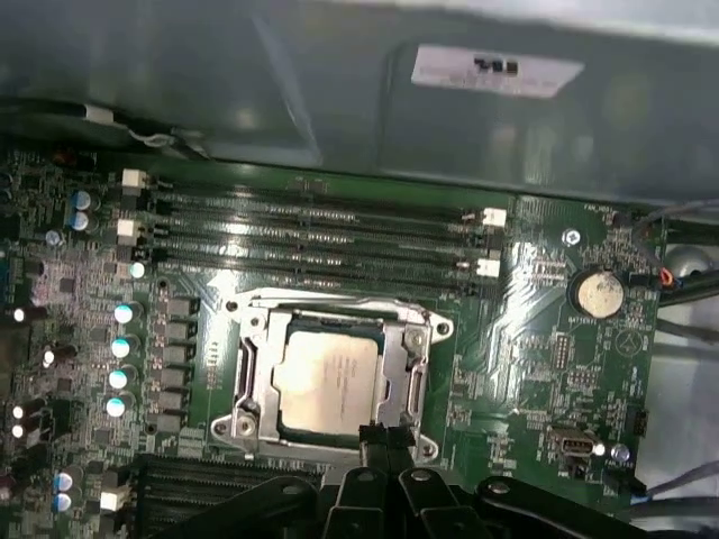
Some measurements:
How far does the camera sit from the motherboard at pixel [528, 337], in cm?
About 20.3 cm.
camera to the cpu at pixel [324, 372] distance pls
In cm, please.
Somewhere near 19.5 cm.
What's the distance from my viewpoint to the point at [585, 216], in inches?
Around 7.9 in.
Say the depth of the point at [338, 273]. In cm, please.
Approximately 20.0 cm.
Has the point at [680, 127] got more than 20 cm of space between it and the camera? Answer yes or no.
No
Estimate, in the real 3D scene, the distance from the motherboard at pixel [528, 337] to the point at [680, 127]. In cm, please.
About 11.8 cm.
